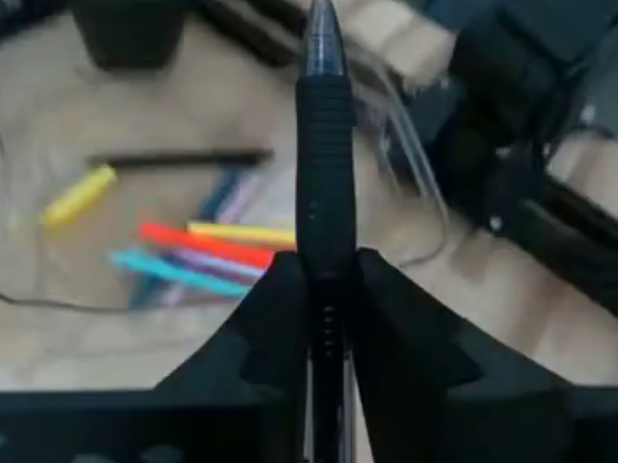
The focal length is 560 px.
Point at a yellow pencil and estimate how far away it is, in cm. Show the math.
Position in the image: (84, 193)
Edge pixels: (45, 224), (113, 170)
Span in pixels = √((113 − 45)² + (224 − 170)²) = 87 px
Actual span ≈ 6.2 cm
Distance = focal length × actual span / span in pixels = 560 × 6.2 / 87 = 39.9 cm
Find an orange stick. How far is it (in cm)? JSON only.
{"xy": [169, 236], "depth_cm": 39.4}
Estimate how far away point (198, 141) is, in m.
0.464
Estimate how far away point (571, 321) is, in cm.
42.8
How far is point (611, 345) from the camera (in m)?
0.422
